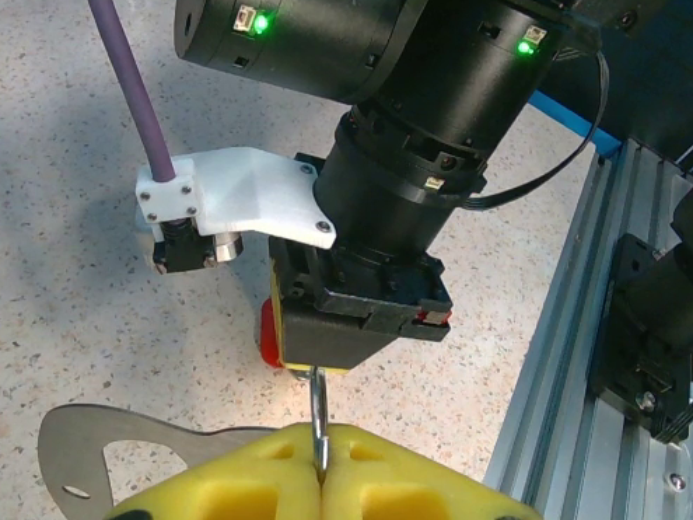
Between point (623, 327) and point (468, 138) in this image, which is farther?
point (623, 327)

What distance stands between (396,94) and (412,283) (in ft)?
0.249

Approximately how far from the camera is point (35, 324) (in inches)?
10.45

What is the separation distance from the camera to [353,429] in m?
0.088

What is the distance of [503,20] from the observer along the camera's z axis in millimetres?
158

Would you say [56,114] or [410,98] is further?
[56,114]

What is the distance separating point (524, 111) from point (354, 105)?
0.474 m

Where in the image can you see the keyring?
(319,409)

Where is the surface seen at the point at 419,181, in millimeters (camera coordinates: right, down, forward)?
(25, -28, 193)

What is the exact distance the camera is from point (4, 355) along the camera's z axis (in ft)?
0.821

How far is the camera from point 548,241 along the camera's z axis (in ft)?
1.542

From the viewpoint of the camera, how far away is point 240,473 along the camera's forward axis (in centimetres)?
7.3

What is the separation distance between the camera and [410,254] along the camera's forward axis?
223mm

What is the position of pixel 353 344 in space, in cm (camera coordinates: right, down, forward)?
(0.3, 3.6, 23.4)

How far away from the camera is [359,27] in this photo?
152mm

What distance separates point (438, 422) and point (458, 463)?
2.4 cm

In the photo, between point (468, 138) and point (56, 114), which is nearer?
point (468, 138)

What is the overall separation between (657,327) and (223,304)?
0.314 m
